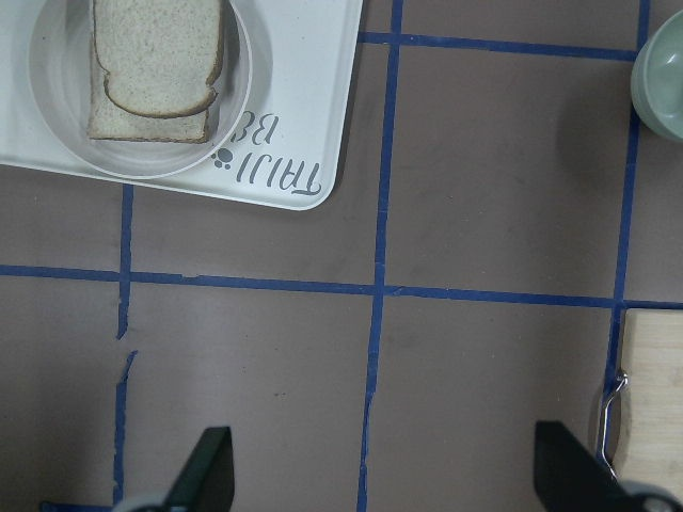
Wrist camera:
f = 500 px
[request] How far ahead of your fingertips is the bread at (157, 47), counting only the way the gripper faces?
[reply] The bread at (157, 47): 28.4 cm.
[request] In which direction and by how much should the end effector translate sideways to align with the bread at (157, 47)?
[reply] My estimate is 17.1 cm to the left.
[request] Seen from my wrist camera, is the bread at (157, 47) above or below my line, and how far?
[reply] 20.5 cm up relative to the gripper axis.
